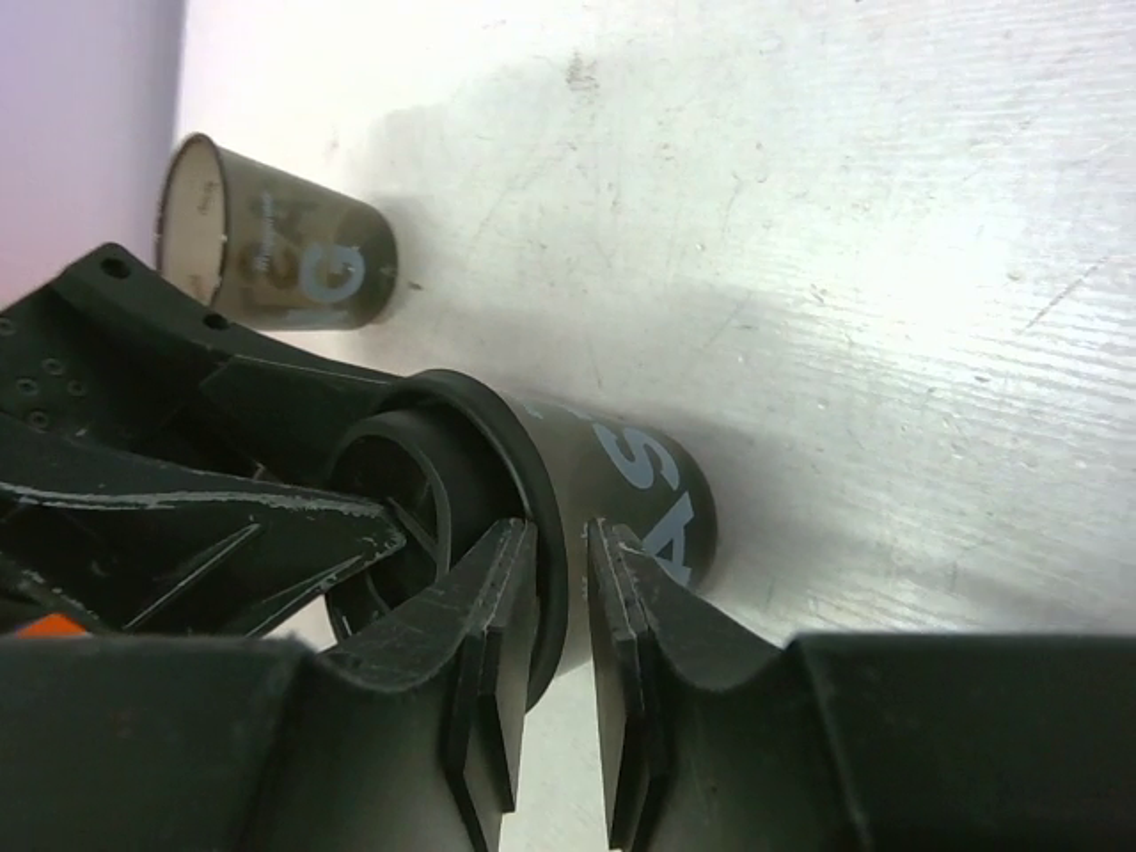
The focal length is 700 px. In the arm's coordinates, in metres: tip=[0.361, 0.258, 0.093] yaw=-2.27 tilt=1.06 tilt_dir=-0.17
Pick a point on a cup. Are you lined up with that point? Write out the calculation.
Cup: at (274, 249)
Where the gripper would land if it went straight down: (554, 511)
Gap right in the picture: about -0.183 m
Gap up in the picture: about 0.088 m
Picture right, in the arm's axes = (cos(yaw), sin(yaw)) = (cos(-2.27), sin(-2.27)) = (-0.644, -0.765)
Picture up, in the arm's axes = (-sin(yaw), cos(yaw)) = (0.765, -0.644)
Move = gap right * picture right + gap up * picture up = -0.183 * (-0.644, -0.765) + 0.088 * (0.765, -0.644) = (0.185, 0.083) m
New position = tip + move = (0.361, 0.258) + (0.185, 0.083) = (0.546, 0.341) m
Distance to move = sqrt(0.185^2 + 0.083^2) = 0.203 m
Lined up (within 0.02 m)? 0.203 >= 0.02, so no
